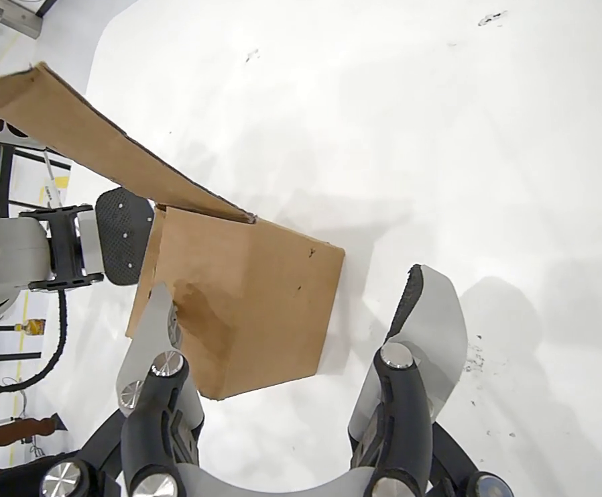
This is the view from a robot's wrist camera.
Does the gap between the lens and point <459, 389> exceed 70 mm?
yep

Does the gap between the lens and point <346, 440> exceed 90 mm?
yep

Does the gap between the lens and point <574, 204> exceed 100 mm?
yep

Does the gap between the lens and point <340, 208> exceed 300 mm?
nope

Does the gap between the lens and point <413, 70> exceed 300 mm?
nope

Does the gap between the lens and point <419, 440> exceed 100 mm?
nope

